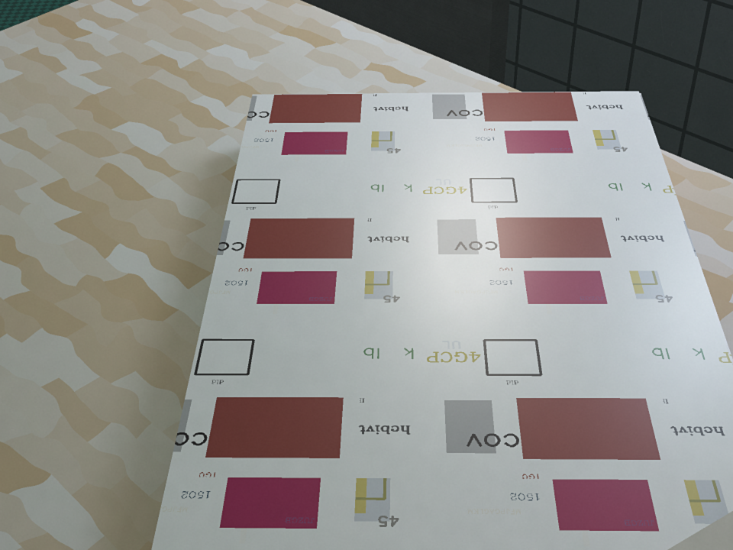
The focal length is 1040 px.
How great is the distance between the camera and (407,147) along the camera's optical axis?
15.37 inches

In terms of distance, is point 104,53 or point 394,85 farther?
point 104,53

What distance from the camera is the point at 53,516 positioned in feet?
0.95

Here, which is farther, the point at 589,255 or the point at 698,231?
the point at 698,231

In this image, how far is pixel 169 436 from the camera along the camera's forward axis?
12.25 inches

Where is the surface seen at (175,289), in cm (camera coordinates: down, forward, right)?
(0.5, 36.3, -6.7)

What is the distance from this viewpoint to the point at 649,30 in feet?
2.57

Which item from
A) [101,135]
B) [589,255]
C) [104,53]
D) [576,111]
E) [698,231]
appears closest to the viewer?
[589,255]

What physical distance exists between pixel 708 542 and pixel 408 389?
6.37 inches

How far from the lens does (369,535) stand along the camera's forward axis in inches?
10.09

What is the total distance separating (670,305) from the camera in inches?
12.55

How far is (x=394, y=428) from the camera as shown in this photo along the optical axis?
0.28m

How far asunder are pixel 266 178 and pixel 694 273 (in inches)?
6.01

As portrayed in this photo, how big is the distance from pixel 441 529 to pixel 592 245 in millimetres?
125

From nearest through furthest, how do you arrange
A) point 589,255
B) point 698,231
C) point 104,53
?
point 589,255 → point 698,231 → point 104,53

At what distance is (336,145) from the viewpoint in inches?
15.47

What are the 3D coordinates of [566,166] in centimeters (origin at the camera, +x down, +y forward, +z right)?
(-3.9, 37.8, 7.3)

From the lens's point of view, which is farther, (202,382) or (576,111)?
(576,111)

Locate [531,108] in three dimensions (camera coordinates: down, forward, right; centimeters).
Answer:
(-6.6, 41.0, 6.5)

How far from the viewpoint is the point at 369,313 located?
12.57 inches

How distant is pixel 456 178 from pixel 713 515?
0.16 metres

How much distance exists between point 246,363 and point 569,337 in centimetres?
9.6

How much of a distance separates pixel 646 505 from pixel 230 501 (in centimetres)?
10.6
